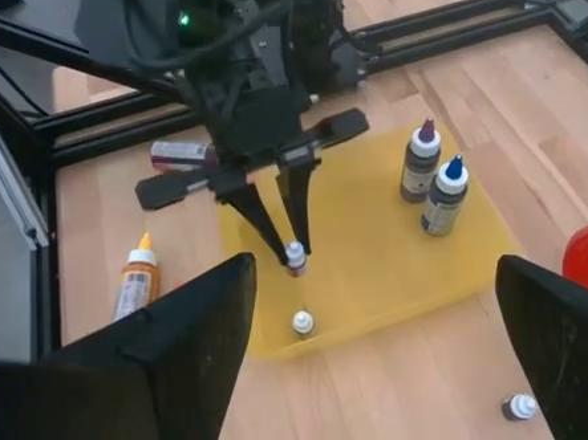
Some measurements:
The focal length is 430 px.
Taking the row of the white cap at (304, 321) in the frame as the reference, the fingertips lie above it.
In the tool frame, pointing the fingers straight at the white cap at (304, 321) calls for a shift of 0.046 m left and 0.190 m down.
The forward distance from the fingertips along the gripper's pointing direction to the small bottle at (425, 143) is 0.309 m.
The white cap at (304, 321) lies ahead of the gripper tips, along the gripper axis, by 0.237 m.
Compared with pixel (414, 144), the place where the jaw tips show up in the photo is lower.
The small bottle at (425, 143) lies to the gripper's right.
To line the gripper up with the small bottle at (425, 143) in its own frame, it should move 0.068 m right and 0.039 m down.
